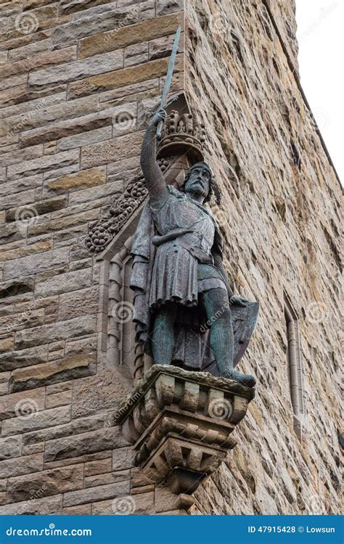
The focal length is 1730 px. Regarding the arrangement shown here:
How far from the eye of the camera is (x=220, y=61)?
16.9 metres

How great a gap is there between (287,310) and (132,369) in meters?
4.43

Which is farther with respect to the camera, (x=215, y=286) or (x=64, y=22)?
(x=64, y=22)

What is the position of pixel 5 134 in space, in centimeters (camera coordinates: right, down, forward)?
(-151, -125, 1568)

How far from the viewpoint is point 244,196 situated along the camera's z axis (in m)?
16.7

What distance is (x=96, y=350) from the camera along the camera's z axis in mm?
13742

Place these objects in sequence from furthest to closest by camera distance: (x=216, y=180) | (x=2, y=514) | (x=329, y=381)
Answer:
(x=329, y=381)
(x=216, y=180)
(x=2, y=514)

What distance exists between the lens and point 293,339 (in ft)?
58.0

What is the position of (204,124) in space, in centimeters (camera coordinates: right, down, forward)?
(29, -132, 1542)

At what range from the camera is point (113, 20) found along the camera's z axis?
16.1 m

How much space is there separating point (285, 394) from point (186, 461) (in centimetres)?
405

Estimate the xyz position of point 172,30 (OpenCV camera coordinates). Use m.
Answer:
(0.00, -2.19, 15.71)

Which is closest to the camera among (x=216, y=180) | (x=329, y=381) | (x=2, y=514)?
(x=2, y=514)

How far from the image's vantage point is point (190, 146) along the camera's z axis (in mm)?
14609

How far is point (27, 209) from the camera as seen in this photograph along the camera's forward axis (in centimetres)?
1505

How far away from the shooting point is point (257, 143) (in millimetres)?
17844

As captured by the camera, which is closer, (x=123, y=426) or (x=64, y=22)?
(x=123, y=426)

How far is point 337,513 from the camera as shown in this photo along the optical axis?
17344mm

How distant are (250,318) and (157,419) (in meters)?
1.41

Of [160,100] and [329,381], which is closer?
[160,100]

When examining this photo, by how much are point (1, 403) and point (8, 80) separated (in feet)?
12.0

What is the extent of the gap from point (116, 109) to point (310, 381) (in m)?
4.08

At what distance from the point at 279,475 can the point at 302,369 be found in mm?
2278
